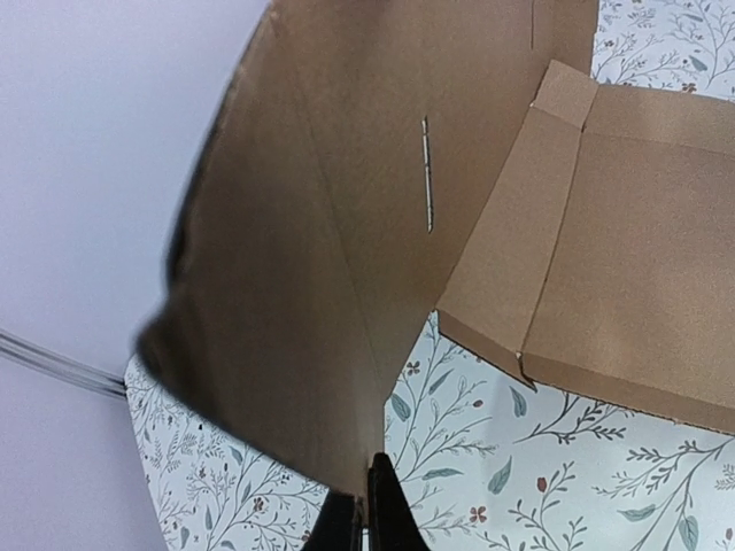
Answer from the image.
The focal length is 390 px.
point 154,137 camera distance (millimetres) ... 470
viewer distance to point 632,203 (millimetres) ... 249
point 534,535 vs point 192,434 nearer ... point 534,535
